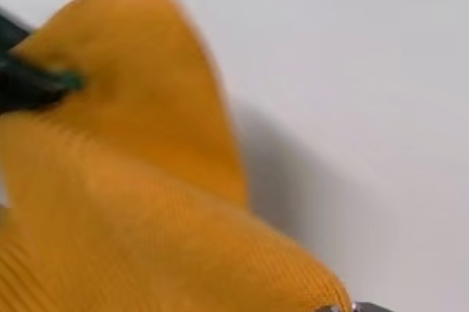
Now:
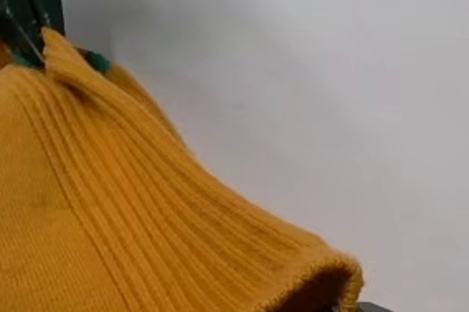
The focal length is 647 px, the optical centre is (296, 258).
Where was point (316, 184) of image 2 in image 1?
hidden
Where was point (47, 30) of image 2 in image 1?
moved
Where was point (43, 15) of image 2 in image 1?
moved
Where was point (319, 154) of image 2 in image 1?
hidden
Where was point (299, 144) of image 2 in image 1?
hidden
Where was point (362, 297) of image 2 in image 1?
out of view
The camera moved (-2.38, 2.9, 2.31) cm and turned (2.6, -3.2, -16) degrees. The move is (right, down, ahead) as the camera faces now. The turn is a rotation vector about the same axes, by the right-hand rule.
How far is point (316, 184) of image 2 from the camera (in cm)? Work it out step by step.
Match in image 1: hidden, so can't triangulate
Estimated depth ≈ 17.3 cm
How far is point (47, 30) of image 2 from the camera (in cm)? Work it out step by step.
Match in image 1: it moved, so can't triangulate
Estimated depth ≈ 19.2 cm
